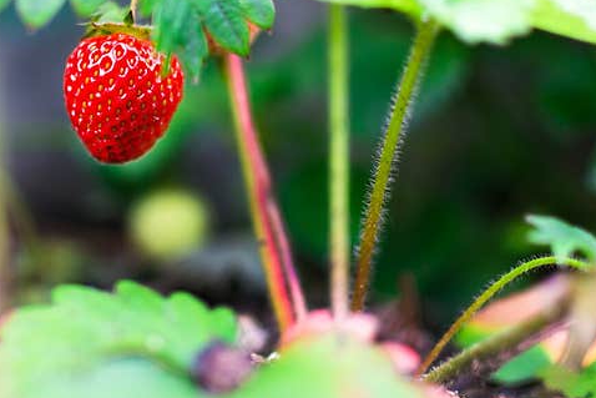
1. How far is the green leaf located at (156,384) to the ripe red strawberry located at (120,92)? Round it. Tell me briefly.
Somewhere around 2 inches.
2. What depth does the camera see the ripe red strawberry at? Round it. Answer in a sentence.
It's roughly 9 inches from the lens.
